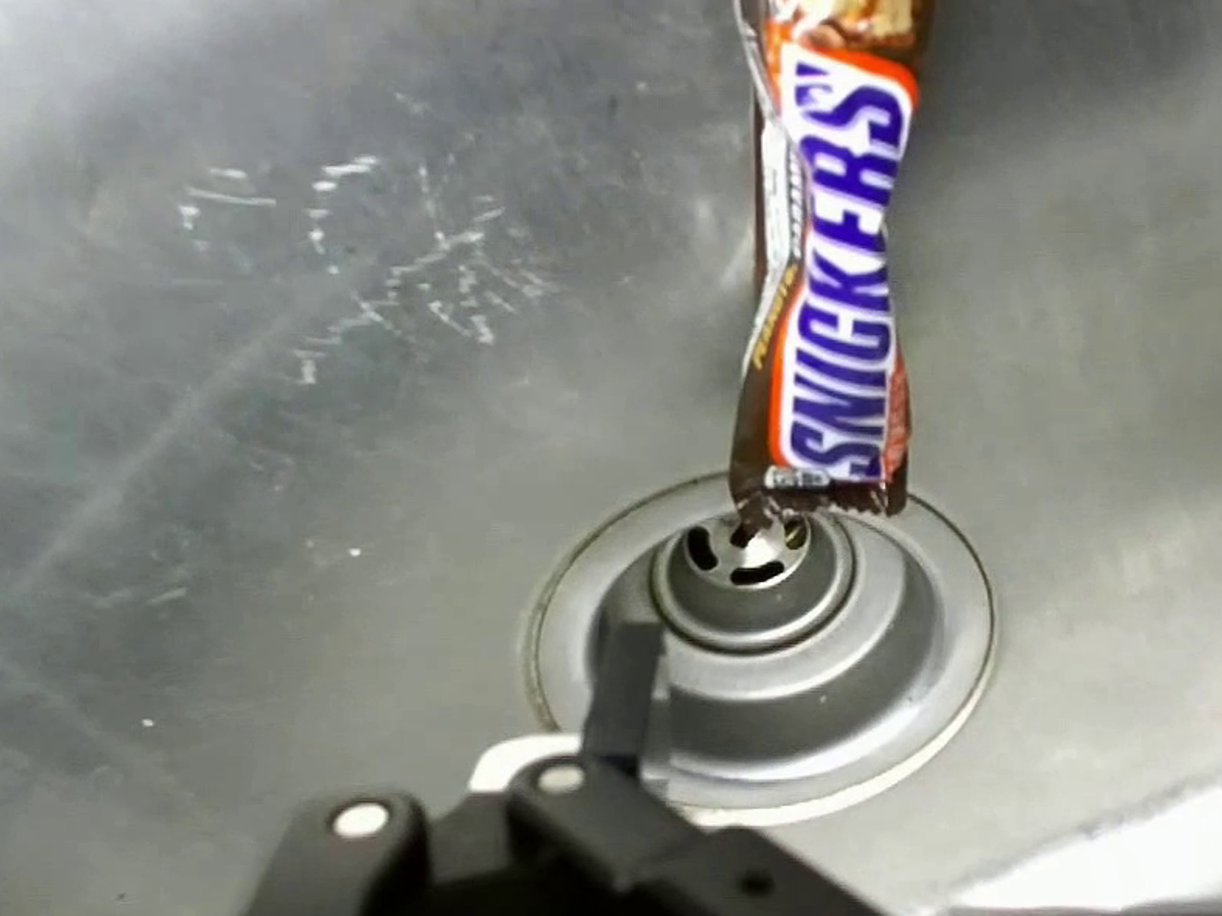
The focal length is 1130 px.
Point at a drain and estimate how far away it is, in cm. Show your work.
Location: (820, 612)
Edge pixels: (533, 628), (982, 680)
Span in pixels = sqrt((982 - 533)**2 + (680 - 628)**2) = 452 px
Real span ~ 11.5 cm
Distance from the camera = focal length * real span / span in pixels = 1130 * 11.5 / 452 = 28.8 cm
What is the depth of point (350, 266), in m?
0.203
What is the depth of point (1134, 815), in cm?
33.4
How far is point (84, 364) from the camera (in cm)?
20.6
